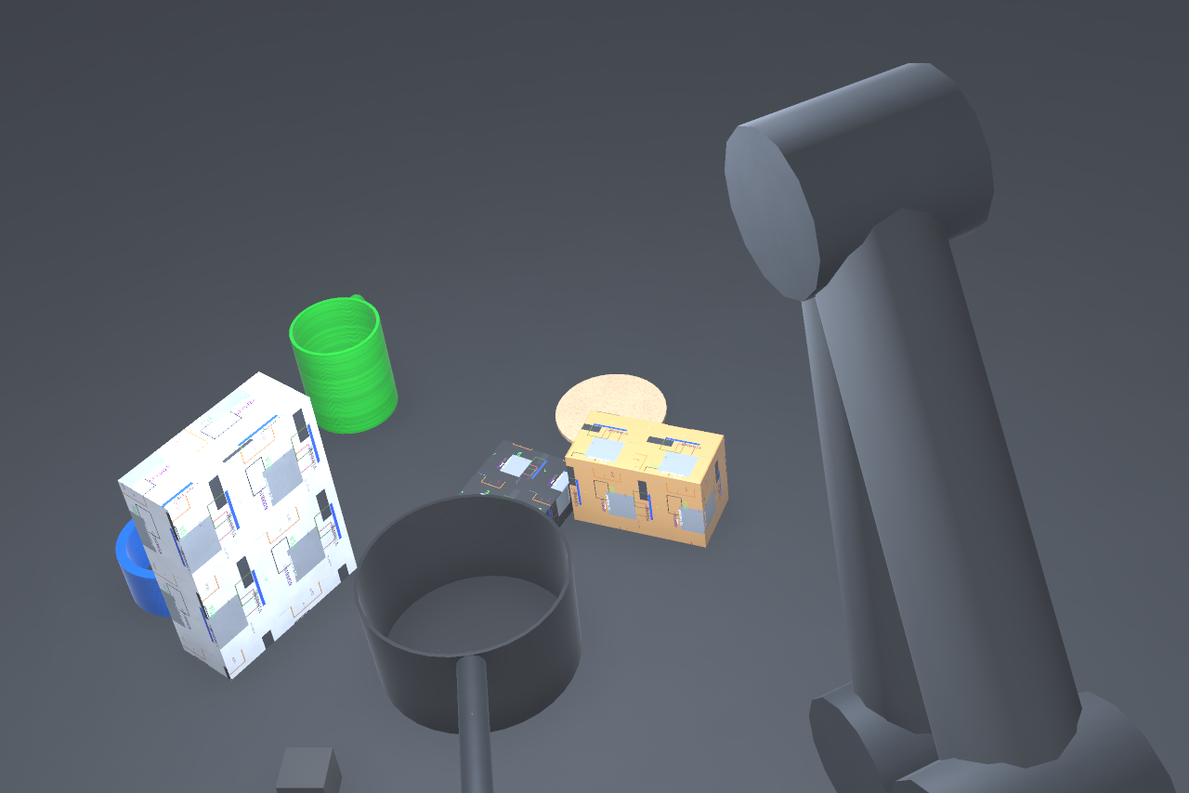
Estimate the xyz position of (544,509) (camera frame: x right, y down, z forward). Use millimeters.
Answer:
(-42, 95, 1482)

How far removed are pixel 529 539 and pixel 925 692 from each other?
2.080 feet

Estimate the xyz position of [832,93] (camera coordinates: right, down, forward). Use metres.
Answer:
(0.118, -0.151, 0.873)

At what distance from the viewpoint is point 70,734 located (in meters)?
1.396

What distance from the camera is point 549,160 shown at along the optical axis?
1.939m

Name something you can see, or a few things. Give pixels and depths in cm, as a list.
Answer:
- pot [469,603]: 145.2 cm

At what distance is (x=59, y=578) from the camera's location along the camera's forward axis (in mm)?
1528

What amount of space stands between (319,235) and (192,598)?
608 millimetres

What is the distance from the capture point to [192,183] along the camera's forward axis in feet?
6.490

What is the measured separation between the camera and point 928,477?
32.26 inches

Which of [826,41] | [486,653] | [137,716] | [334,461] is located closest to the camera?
[486,653]

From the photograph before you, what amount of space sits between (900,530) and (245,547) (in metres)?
0.691

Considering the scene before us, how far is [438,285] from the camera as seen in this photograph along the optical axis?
70.41 inches

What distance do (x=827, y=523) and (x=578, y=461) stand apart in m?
0.218

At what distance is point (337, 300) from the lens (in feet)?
5.345

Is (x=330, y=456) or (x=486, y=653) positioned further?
(x=330, y=456)

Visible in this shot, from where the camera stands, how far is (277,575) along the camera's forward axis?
55.84 inches
